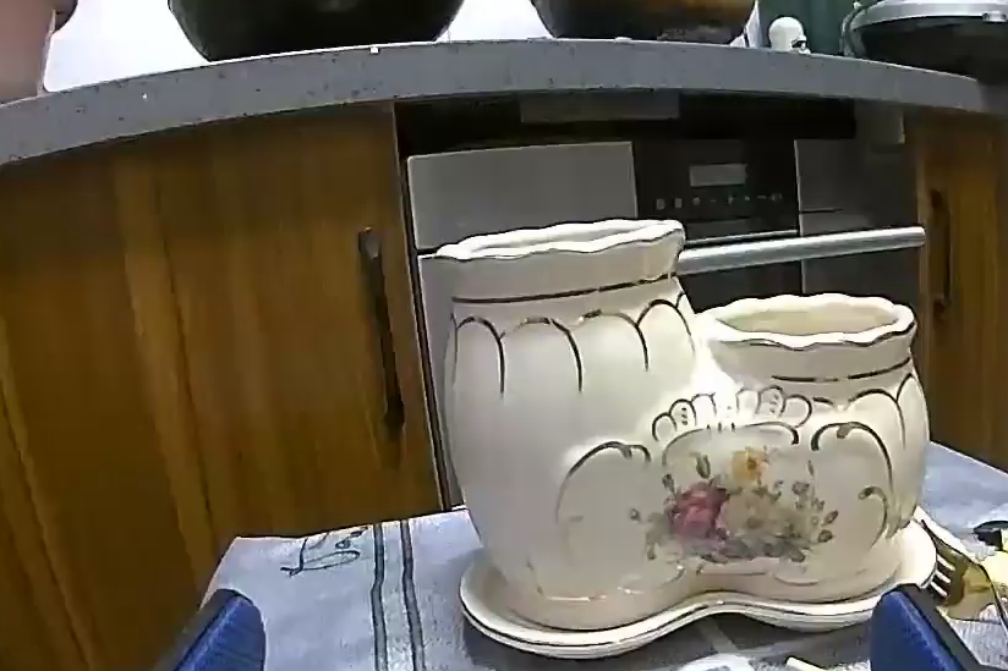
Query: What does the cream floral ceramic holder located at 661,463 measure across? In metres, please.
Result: 0.162m
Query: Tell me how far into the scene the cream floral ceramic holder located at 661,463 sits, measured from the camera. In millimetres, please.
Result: 233mm
